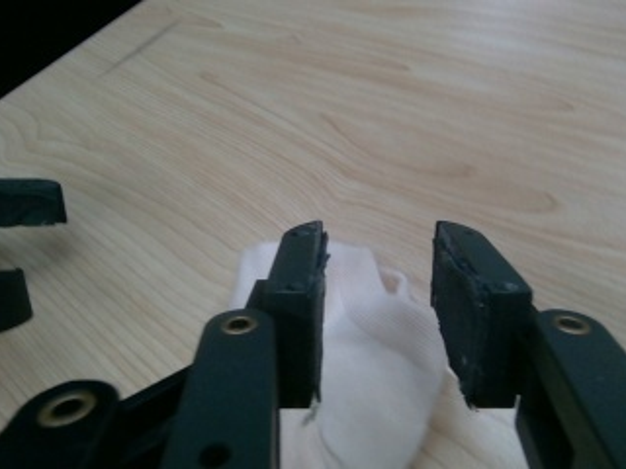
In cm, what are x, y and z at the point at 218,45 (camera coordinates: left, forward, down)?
(7.3, 33.7, -14.7)

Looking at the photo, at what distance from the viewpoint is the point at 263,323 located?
70 mm

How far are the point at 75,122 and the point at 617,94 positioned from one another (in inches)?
13.83

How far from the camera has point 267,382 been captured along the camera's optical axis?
0.191 ft

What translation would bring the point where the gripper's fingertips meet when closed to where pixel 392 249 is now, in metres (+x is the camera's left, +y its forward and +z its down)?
(-0.018, 0.079, 0.000)

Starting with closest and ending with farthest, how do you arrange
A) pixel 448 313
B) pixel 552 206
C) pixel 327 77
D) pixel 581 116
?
pixel 448 313, pixel 552 206, pixel 581 116, pixel 327 77

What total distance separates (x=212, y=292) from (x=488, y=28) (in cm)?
23.3

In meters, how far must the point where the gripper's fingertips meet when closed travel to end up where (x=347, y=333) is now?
0.066

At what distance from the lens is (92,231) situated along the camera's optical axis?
0.823ft

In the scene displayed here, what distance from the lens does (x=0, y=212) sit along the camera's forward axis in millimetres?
225

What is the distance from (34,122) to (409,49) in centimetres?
28.6

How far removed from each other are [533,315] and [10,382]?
0.229 metres

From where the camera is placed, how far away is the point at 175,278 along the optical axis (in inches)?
8.47

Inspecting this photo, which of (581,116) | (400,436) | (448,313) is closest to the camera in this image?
(448,313)

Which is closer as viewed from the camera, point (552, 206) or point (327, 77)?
point (552, 206)

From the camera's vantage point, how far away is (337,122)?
0.818ft

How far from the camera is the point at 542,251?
170 mm

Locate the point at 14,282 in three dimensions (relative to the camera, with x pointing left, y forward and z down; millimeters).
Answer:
(105, 158, 17)

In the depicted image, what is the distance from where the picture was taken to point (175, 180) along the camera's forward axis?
0.257 metres

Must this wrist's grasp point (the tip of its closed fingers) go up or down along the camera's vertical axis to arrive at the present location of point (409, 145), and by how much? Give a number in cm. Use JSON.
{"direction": "up", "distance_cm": 5.4}

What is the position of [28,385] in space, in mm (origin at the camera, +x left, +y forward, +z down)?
(128, 202, 69)

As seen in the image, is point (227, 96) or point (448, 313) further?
point (227, 96)

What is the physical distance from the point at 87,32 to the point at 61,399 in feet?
1.603

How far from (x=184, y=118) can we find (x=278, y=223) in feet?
0.412

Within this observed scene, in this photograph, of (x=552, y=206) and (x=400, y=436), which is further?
(x=552, y=206)

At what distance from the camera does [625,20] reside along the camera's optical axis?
234 mm

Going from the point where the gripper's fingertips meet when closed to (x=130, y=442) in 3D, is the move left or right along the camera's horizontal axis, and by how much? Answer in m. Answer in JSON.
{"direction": "left", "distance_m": 0.044}
